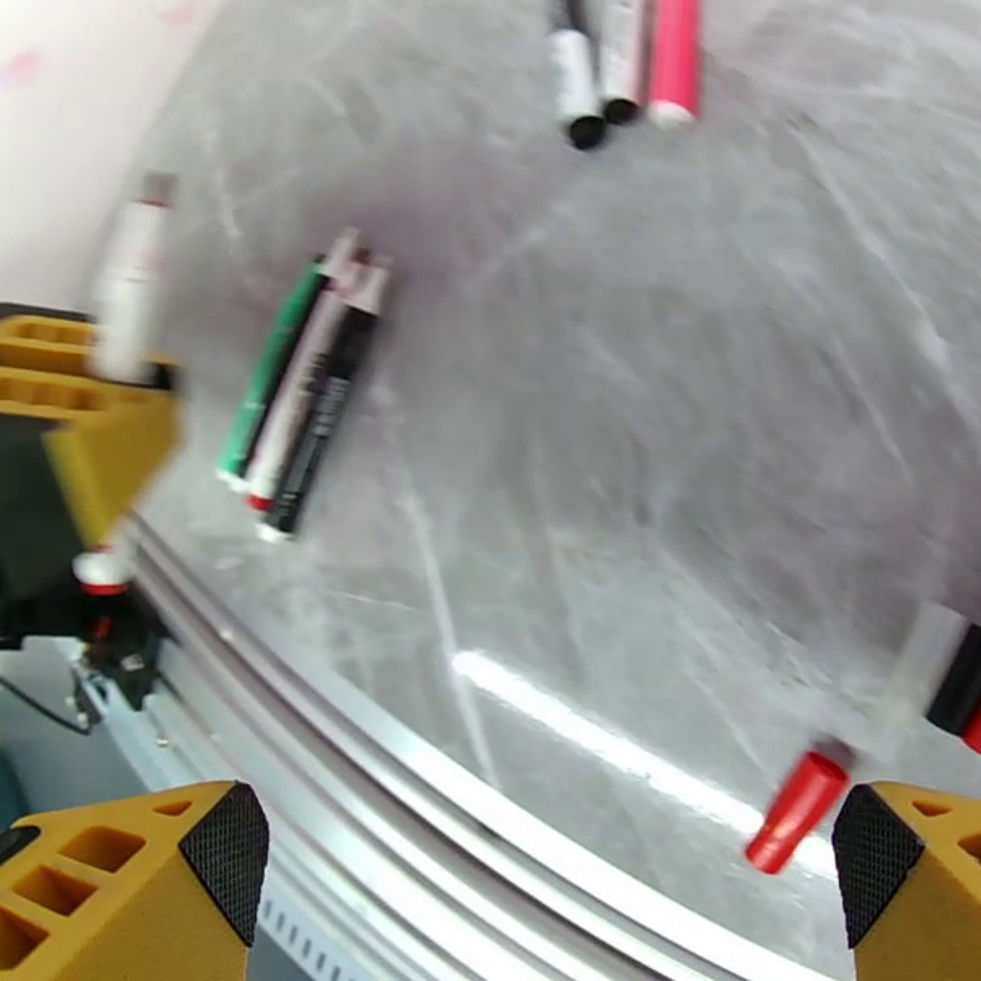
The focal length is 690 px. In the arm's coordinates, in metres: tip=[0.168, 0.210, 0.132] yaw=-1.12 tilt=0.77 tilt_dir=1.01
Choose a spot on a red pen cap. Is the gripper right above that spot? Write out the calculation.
Red pen cap: pixel (814, 788)
Spot straight below the gripper: (743, 702)
Gap right in the picture: about 0.025 m
Gap up in the picture: about -0.023 m
Picture right, in the arm's axes = (cos(yaw), sin(yaw)) = (cos(-1.12), sin(-1.12)) = (0.436, -0.900)
Picture up, in the arm's axes = (-sin(yaw), cos(yaw)) = (0.900, 0.436)
Move = gap right * picture right + gap up * picture up = 0.025 * (0.436, -0.900) + (-0.023) * (0.900, 0.436) = (-0.010, -0.033) m
New position = tip + move = (0.168, 0.210) + (-0.010, -0.033) = (0.158, 0.177) m
Distance to move = sqrt((-0.010)^2 + (-0.033)^2) = 0.034 m
Lined up (within 0.02 m)? 0.034 >= 0.02, so no
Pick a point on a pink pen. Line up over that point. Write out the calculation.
Pink pen: pixel (675, 45)
Spot straight below the gripper: (743, 702)
Gap right in the picture: about 0.000 m
Gap up in the picture: about 0.247 m
Picture right, in the arm's axes = (cos(yaw), sin(yaw)) = (cos(-1.12), sin(-1.12)) = (0.436, -0.900)
Picture up, in the arm's axes = (-sin(yaw), cos(yaw)) = (0.900, 0.436)
Move = gap right * picture right + gap up * picture up = 0.000 * (0.436, -0.900) + 0.247 * (0.900, 0.436) = (0.222, 0.108) m
New position = tip + move = (0.168, 0.210) + (0.222, 0.108) = (0.390, 0.318) m
Distance to move = sqrt(0.222^2 + 0.108^2) = 0.247 m
Already lined up (within 0.02 m)? 0.247 >= 0.02, so no
